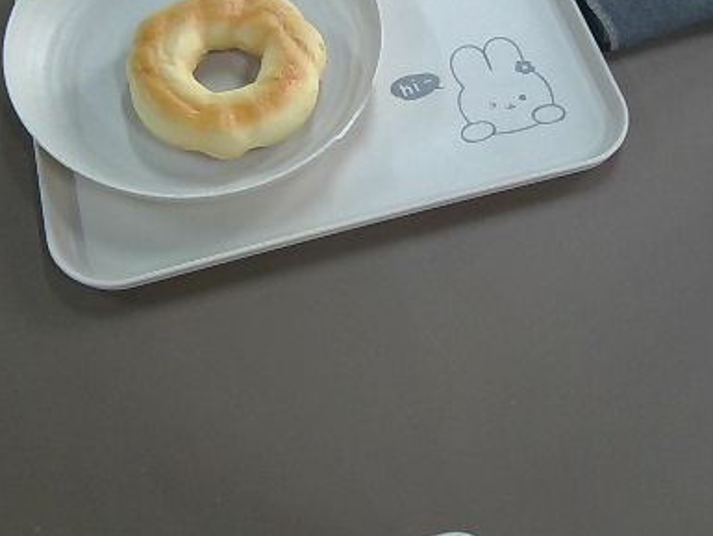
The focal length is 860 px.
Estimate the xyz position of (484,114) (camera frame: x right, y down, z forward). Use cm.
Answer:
(7.0, -8.4, 46.5)

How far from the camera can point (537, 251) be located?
0.433 m

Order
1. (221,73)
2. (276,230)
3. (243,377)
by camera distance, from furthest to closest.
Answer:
(221,73), (276,230), (243,377)

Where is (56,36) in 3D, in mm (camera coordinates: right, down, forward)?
(-165, -127, 474)

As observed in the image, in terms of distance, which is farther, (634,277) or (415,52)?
(415,52)

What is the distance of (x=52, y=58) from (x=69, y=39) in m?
0.016

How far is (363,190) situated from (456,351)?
97mm

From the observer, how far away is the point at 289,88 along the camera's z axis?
0.435 metres

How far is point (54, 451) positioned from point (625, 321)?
27.2 centimetres

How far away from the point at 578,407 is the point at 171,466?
0.613ft

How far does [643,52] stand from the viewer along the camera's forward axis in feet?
1.582

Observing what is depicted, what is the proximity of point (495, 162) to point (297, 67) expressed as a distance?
0.115 metres

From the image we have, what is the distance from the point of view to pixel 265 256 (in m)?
0.433

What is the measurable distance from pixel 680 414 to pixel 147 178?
0.285 meters

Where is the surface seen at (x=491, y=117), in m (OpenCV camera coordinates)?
(0.074, -0.082, 0.463)

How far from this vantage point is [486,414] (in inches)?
15.75

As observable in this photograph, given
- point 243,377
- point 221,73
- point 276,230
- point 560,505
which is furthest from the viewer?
point 221,73

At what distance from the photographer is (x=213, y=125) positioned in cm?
42.7

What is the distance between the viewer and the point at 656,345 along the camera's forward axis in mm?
413

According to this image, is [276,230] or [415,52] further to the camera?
[415,52]

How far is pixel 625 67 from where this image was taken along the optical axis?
0.478 m

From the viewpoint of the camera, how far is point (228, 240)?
0.434 meters

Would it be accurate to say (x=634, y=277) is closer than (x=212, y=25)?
Yes
